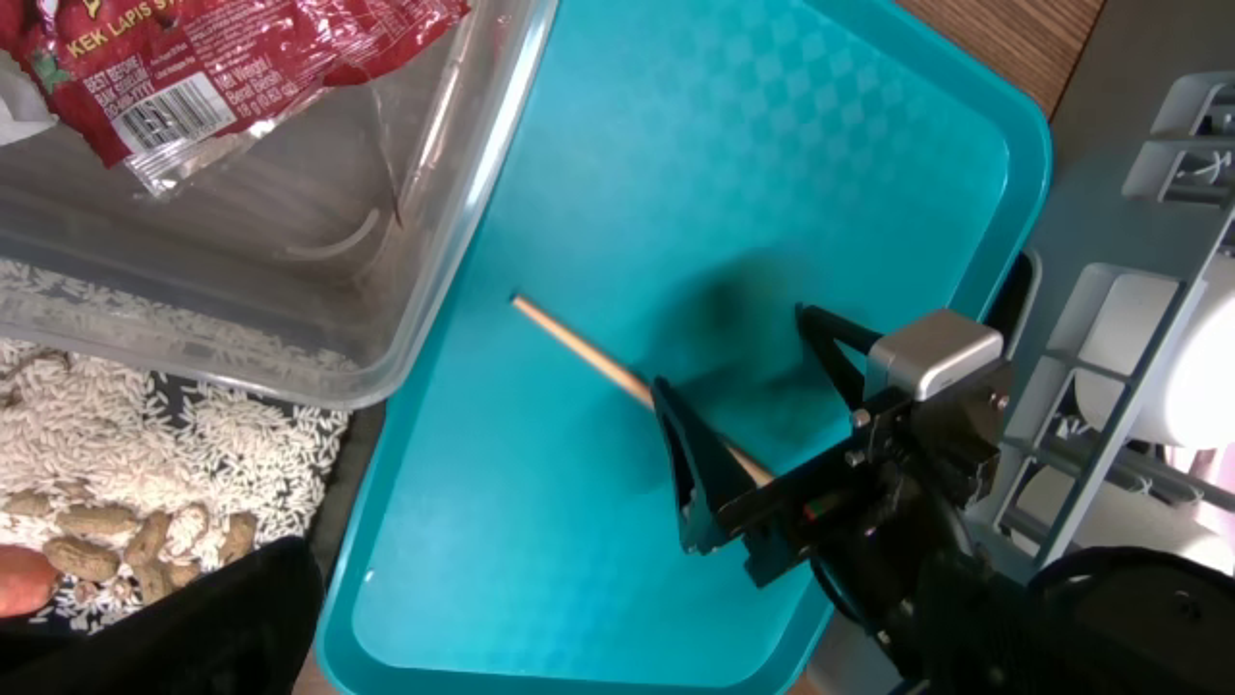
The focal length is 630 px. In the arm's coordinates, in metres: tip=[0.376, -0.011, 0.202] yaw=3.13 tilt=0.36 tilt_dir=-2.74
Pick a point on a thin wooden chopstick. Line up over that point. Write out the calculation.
Thin wooden chopstick: pixel (614, 373)
Going straight down, the gripper lands at: (468, 287)
Error right in the picture ≈ 0.069 m
Error up in the picture ≈ -0.048 m
Picture right, in the arm's axes = (cos(yaw), sin(yaw)) = (cos(3.13), sin(3.13)) = (-1.000, 0.012)
Picture up, in the arm's axes = (-sin(yaw), cos(yaw)) = (-0.012, -1.000)
Move = error right × picture right + error up × picture up = 0.069 × (-1.000, 0.012) + (-0.048) × (-0.012, -1.000) = (-0.068, 0.049) m
Goal = tip + move = (0.376, -0.011) + (-0.068, 0.049) = (0.308, 0.038) m
Distance to move = √((-0.068)² + 0.049²) = 0.084 m
Already lined up (within 0.02 m)? 0.084 ≥ 0.02, so no
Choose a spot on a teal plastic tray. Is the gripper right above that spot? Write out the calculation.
Teal plastic tray: pixel (774, 157)
Going straight down, the gripper lands at: (468, 287)
Error right in the picture ≈ 0.150 m
Error up in the picture ≈ 0.057 m
Picture right, in the arm's axes = (cos(yaw), sin(yaw)) = (cos(3.13), sin(3.13)) = (-1.000, 0.012)
Picture up, in the arm's axes = (-sin(yaw), cos(yaw)) = (-0.012, -1.000)
Move = error right × picture right + error up × picture up = 0.150 × (-1.000, 0.012) + 0.057 × (-0.012, -1.000) = (-0.151, -0.055) m
Goal = tip + move = (0.376, -0.011) + (-0.151, -0.055) = (0.225, -0.066) m
Distance to move = √((-0.151)² + (-0.055)²) = 0.161 m
Lined up (within 0.02 m)? 0.161 ≥ 0.02, so no
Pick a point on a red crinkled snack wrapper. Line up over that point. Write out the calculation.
Red crinkled snack wrapper: pixel (157, 70)
Going straight down, the gripper lands at: (468, 287)
Error right in the picture ≈ -0.096 m
Error up in the picture ≈ 0.083 m
Picture right, in the arm's axes = (cos(yaw), sin(yaw)) = (cos(3.13), sin(3.13)) = (-1.000, 0.012)
Picture up, in the arm's axes = (-sin(yaw), cos(yaw)) = (-0.012, -1.000)
Move = error right × picture right + error up × picture up = -0.096 × (-1.000, 0.012) + 0.083 × (-0.012, -1.000) = (0.095, -0.084) m
Goal = tip + move = (0.376, -0.011) + (0.095, -0.084) = (0.471, -0.095) m
Distance to move = √(0.095² + (-0.084)²) = 0.127 m
Already lined up (within 0.02 m)? 0.127 ≥ 0.02, so no
